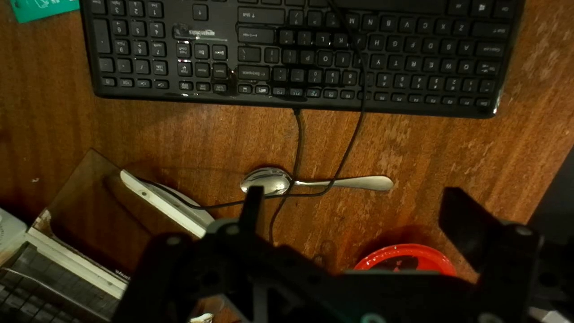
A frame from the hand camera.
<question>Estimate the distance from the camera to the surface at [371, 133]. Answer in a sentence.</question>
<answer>The surface at [371, 133] sits about 16.0 inches away.</answer>
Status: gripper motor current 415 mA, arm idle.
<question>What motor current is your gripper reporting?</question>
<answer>My gripper motor current is reported as 415 mA.</answer>
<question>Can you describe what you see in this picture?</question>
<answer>I see a wooden table from above with a black keyboard, a metal spoon lying among thin black cables, a round red object partly hidden by my dark gripper, and some pale items at the left edge.</answer>
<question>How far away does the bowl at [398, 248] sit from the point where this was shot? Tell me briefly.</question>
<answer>17.2 inches or so.</answer>
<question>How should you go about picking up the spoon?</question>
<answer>I should grip it by the handle and lift gently, taking care not to snag the black cables around it.</answer>
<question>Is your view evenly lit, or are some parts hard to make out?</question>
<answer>The lighting is uneven, and my gripper at the bottom is so dark that its details are hard to make out.</answer>
